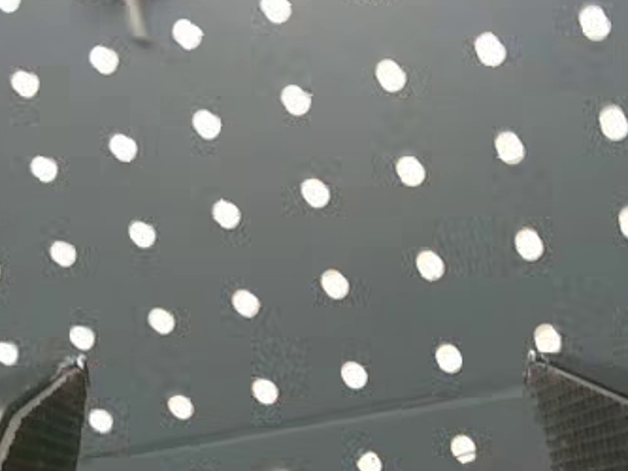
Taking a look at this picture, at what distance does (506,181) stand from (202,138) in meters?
0.073

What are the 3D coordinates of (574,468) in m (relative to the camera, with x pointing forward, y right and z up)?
(0.094, 0.032, -0.029)

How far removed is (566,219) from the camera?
0.589ft

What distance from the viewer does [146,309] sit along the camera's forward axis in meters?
0.182

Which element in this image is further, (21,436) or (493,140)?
(493,140)

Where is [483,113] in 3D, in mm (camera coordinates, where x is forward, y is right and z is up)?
(182, 39, 28)

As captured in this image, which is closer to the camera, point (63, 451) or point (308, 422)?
point (63, 451)

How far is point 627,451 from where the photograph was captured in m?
0.080

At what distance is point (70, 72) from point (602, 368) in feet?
0.480

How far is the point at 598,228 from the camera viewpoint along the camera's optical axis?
0.179 m

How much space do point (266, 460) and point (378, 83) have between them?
95 millimetres

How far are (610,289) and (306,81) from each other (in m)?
0.086

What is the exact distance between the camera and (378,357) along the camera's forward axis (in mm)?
179

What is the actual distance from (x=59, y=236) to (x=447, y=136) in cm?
9.8

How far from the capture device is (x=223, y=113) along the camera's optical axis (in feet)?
0.607

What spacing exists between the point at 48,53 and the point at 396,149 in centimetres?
9.0

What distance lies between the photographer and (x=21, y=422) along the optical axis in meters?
0.073

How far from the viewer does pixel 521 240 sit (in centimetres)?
18.0

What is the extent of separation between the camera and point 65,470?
0.087 metres

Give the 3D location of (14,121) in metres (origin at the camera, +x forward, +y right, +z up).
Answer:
(0.186, -0.076, 0.029)

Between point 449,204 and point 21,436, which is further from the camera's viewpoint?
point 449,204
